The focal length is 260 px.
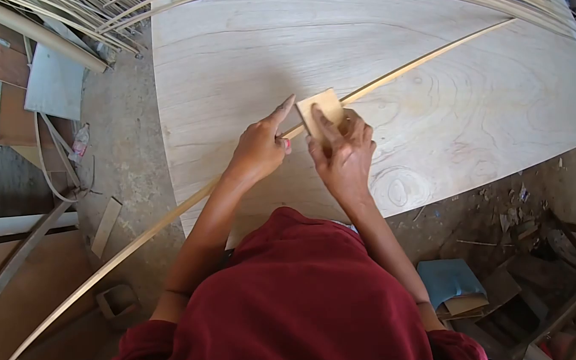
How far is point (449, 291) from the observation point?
927 mm

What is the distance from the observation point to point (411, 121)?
56.2 cm

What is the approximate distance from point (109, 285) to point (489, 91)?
6.233 feet

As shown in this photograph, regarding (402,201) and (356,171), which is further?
(402,201)

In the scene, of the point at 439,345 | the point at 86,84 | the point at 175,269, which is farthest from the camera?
the point at 86,84

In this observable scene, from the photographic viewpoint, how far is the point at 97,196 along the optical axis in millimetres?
1221

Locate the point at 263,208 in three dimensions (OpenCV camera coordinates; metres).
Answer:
(-0.049, 0.057, 0.521)

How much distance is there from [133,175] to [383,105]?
127.6 centimetres

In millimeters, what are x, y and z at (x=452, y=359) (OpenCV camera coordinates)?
(156, 164, 165)

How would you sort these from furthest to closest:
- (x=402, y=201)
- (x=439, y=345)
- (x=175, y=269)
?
(x=402, y=201), (x=175, y=269), (x=439, y=345)

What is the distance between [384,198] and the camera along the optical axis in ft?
1.800

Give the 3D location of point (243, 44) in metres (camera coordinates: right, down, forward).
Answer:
(-0.103, -0.318, 0.546)

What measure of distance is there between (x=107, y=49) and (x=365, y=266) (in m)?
1.867

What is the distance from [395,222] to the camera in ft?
4.263

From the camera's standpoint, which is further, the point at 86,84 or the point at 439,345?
the point at 86,84

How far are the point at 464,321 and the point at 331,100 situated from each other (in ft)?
3.938

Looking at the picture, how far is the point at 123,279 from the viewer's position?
1.201 meters

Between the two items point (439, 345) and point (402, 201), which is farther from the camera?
point (402, 201)

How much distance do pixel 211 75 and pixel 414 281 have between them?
1.841ft

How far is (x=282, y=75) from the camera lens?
549 mm

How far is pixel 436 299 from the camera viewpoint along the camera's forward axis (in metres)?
0.935

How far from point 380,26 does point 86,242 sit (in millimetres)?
1760

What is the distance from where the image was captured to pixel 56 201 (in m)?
1.066
